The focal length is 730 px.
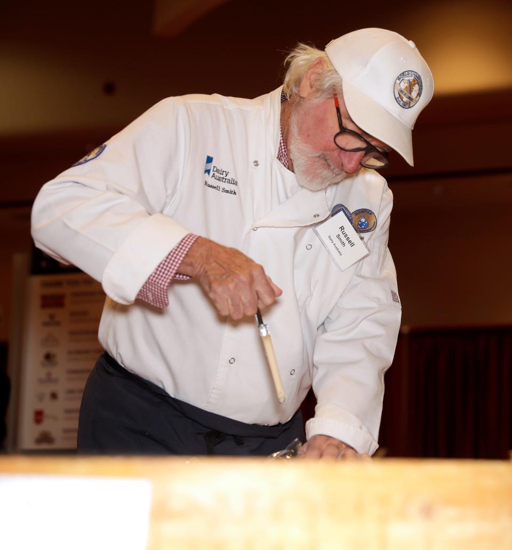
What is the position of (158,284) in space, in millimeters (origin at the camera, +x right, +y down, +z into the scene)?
(-170, 16, 1272)

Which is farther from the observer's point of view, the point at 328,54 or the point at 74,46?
the point at 74,46

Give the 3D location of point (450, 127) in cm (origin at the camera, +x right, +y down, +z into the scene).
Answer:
(149, -113, 560)

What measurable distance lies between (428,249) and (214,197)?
6255mm

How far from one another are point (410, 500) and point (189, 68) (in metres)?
4.84

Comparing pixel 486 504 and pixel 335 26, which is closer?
pixel 486 504

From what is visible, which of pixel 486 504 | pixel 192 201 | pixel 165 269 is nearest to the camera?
pixel 486 504

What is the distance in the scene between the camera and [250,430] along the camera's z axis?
4.93ft

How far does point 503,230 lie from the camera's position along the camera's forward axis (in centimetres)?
725

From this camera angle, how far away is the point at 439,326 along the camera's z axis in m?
7.05

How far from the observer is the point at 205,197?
4.96ft

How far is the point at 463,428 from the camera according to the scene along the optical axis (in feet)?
21.8

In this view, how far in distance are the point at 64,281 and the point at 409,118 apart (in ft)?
12.6

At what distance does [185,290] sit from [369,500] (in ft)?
3.35

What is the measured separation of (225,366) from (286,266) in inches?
10.1

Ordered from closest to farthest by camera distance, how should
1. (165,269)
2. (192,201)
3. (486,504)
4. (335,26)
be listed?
(486,504) → (165,269) → (192,201) → (335,26)

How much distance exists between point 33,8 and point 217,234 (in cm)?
378

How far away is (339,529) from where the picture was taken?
51 centimetres

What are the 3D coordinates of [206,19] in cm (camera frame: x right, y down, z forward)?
(-31, -160, 459)

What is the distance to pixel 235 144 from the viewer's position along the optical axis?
5.26 ft

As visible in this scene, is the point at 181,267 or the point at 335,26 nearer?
the point at 181,267

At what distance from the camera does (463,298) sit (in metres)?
7.30

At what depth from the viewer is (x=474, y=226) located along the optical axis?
289 inches
